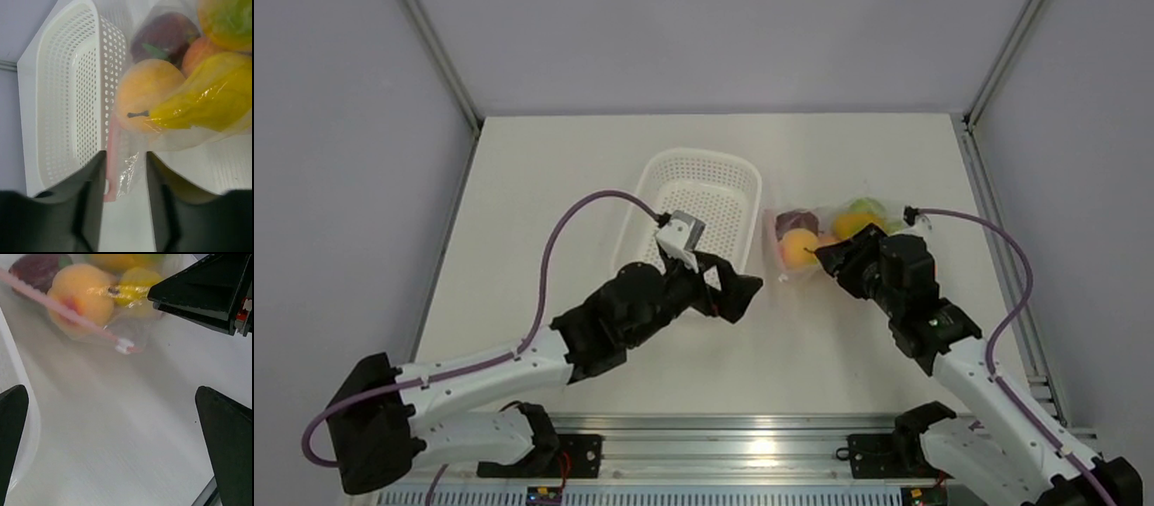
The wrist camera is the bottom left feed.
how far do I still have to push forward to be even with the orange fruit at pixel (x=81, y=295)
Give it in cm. 17.4 cm.
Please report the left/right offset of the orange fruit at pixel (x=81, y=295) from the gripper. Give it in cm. Left: 3.9 cm.
